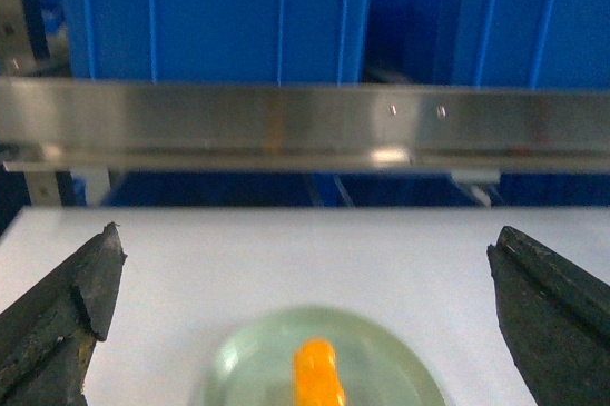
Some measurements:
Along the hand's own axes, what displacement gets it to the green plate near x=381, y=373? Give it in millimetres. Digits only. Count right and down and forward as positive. 90, 278, 146
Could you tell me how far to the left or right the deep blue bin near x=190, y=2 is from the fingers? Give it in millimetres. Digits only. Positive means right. -80
